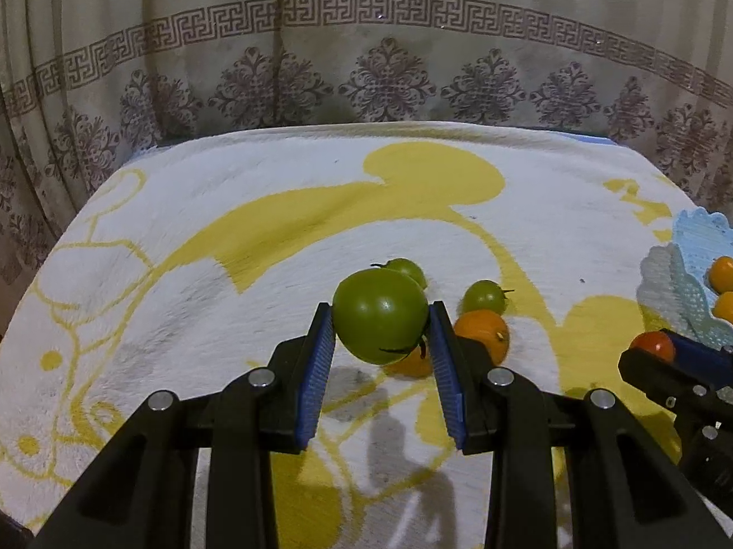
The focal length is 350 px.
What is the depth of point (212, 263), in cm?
23.6
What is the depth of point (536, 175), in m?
0.374
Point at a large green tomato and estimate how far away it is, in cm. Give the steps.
Pixel: (379, 310)
Opposite edges: (333, 299), (422, 331)
Span in the image = sqrt((422 - 333)^2 + (331 - 299)^2) = 95 px
Physical span ≈ 3.2 cm
Distance = focal length * physical span / span in the image = 350 * 3.2 / 95 = 11.8 cm
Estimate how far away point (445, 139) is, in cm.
43.6
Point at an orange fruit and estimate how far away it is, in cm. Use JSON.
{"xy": [482, 325], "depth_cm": 18.7}
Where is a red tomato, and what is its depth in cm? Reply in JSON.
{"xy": [656, 343], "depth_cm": 12.3}
